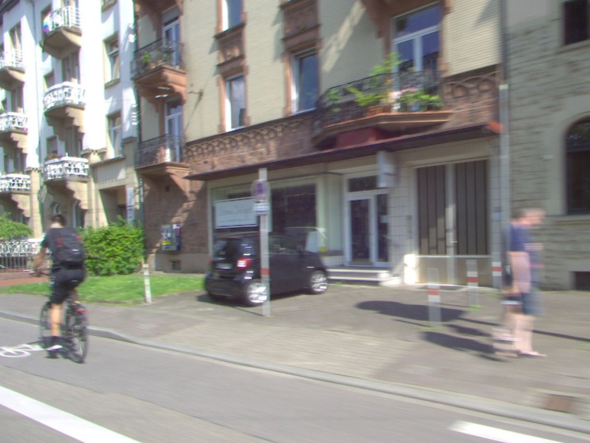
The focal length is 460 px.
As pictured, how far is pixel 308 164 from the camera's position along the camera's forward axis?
14732 millimetres

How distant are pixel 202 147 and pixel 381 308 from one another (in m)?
11.9

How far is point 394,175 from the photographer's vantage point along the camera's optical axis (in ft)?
40.4

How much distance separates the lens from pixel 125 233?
20632mm

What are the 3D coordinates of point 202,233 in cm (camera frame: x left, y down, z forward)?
(352, 48, 1875)

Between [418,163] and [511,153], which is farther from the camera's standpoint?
[418,163]

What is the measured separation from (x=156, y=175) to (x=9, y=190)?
47.8 feet

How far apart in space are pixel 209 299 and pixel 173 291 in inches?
53.1

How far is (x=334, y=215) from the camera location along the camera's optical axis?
47.4 feet

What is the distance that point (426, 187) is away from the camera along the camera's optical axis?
12.1 m

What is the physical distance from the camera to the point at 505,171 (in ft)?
33.6

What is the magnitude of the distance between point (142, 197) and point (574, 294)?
1806 cm

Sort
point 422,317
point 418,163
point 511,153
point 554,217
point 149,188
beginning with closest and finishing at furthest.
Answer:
point 422,317 < point 554,217 < point 511,153 < point 418,163 < point 149,188

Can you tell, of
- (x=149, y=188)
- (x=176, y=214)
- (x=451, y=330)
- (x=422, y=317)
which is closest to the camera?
(x=451, y=330)

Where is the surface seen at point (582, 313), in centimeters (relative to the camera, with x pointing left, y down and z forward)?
(-474, 145, 706)

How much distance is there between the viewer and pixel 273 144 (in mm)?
15923

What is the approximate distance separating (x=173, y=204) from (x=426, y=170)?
1176cm

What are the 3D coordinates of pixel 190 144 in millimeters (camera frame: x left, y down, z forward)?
(4075, -2899, 19332)

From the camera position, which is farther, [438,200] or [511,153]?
[438,200]

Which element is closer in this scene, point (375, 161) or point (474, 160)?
point (474, 160)

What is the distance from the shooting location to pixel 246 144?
17.0m

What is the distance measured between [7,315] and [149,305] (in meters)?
3.38

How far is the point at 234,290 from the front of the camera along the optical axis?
10199 millimetres
